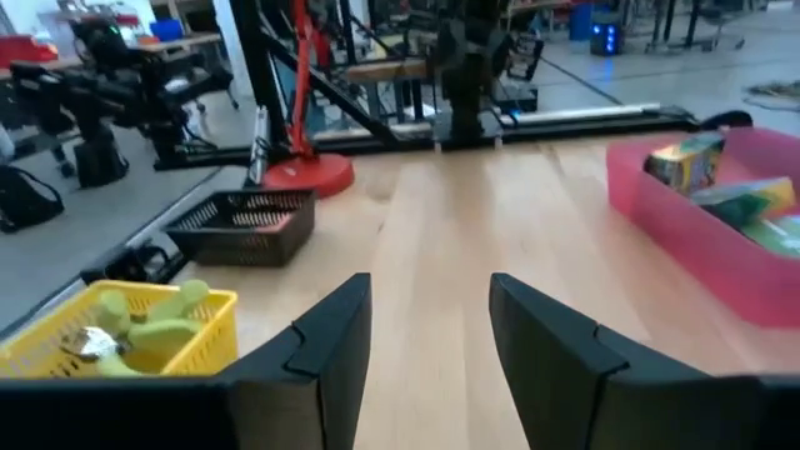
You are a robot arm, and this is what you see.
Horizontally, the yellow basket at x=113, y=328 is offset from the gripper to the left.
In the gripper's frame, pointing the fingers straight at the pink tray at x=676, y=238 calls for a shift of 24.8 centimeters to the right and 8.9 centimeters down.
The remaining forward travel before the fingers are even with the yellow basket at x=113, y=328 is 17.7 centimeters.
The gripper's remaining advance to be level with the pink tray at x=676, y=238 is 25.1 centimeters.
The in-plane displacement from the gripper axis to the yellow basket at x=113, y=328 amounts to 24.0 centimeters to the left and 13.7 centimeters down.
